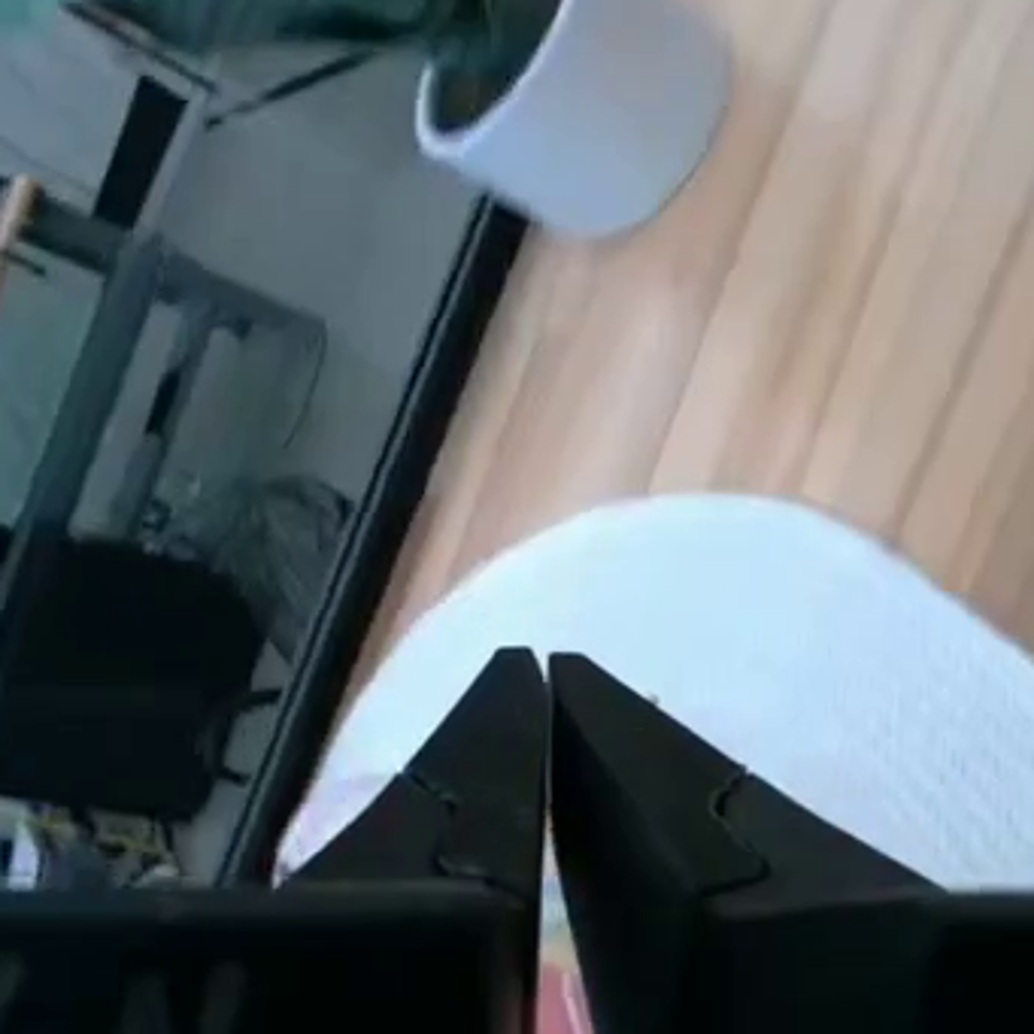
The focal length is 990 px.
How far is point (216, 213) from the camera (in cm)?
373.6
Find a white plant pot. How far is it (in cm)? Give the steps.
Position in the image: (583, 104)
Edges: (492, 34), (696, 165)
Apparent size = sqrt((696 - 492)^2 + (165 - 34)^2) = 242 px
True size: about 8.5 cm
Distance = focal length * true size / apparent size = 990 * 8.5 / 242 = 34.8 cm
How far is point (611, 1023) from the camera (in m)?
0.081
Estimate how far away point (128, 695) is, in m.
1.962
